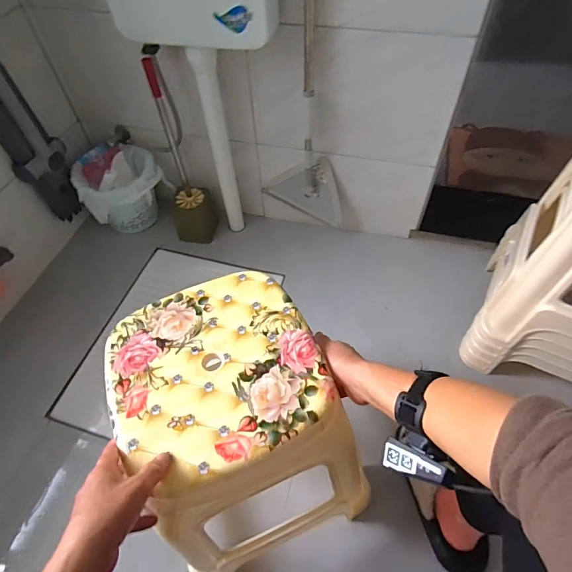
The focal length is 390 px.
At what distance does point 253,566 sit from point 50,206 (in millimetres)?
1102

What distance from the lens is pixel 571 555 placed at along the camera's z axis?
0.705 feet

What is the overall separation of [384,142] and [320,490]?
0.86m

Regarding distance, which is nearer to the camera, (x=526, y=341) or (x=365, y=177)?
(x=526, y=341)

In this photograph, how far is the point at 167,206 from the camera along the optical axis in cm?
132.8

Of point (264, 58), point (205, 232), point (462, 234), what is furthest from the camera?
point (205, 232)

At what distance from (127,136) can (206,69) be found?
1.441ft

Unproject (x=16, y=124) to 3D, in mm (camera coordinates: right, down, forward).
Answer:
(-686, -413, 985)

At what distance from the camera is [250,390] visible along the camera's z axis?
0.48 metres

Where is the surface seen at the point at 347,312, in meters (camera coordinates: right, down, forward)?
(0.174, 0.073, 1.083)

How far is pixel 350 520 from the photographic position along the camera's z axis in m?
0.78

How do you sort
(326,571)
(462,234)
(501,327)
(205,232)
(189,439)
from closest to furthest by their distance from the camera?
(189,439)
(326,571)
(501,327)
(462,234)
(205,232)

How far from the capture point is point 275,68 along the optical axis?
0.92 metres

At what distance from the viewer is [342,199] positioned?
1157mm

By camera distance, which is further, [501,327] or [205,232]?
[205,232]

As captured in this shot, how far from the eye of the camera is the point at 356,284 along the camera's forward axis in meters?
1.11

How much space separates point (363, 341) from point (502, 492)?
769mm

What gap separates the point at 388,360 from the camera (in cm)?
103.6

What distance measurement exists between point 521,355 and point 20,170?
1339 millimetres

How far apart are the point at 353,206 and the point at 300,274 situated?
0.873 ft

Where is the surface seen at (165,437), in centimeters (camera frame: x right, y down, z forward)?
(-14.2, 17.9, 45.6)

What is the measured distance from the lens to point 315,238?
1.21 m
